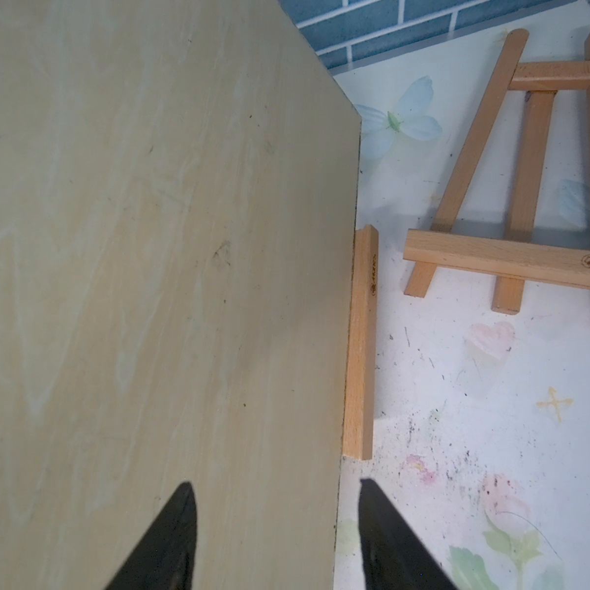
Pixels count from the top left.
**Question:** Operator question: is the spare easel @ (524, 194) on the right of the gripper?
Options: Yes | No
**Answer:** Yes

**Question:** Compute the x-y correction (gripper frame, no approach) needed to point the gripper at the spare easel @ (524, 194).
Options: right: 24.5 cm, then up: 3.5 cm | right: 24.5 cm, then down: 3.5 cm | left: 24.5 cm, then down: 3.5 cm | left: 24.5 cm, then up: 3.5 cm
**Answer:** right: 24.5 cm, then up: 3.5 cm

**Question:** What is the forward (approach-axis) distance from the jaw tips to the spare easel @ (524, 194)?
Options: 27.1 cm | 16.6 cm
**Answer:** 27.1 cm

